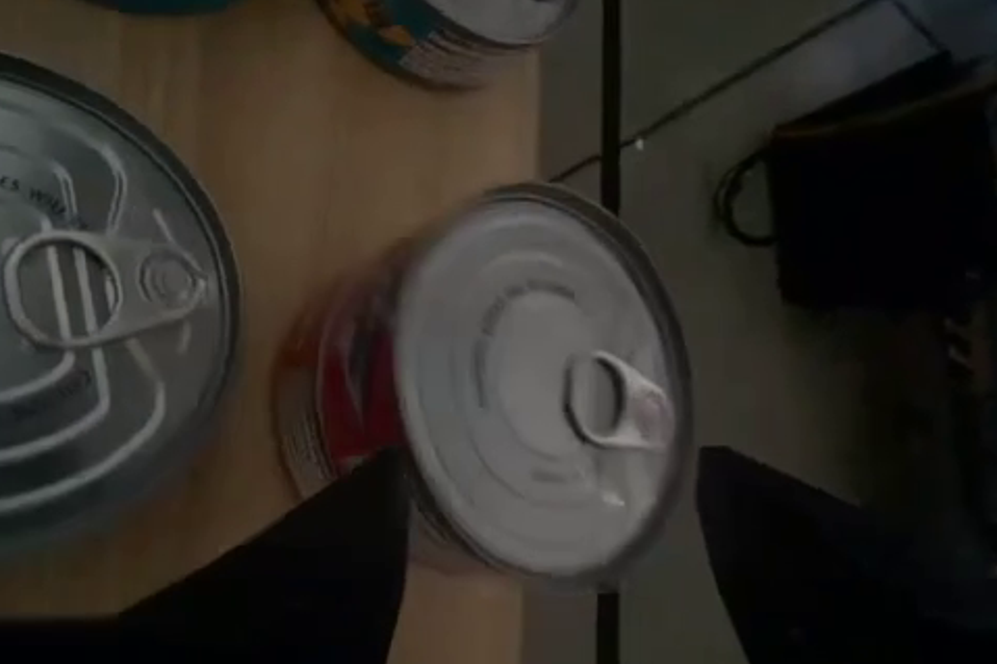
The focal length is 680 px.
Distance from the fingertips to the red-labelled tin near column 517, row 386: 2.6 cm.
